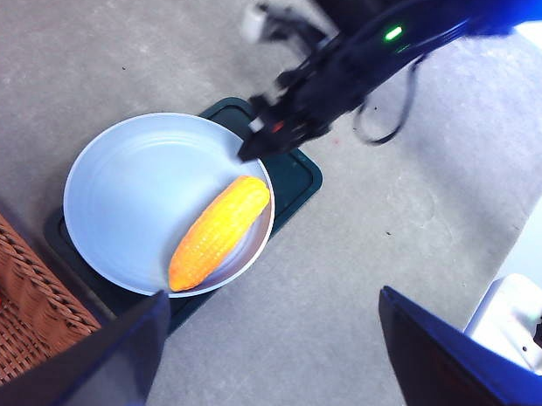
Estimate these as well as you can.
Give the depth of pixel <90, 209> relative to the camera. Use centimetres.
39.1cm
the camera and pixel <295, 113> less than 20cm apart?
no
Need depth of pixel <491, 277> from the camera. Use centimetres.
47.8cm
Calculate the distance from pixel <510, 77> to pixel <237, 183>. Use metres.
0.530m
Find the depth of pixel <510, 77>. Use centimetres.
65.7cm
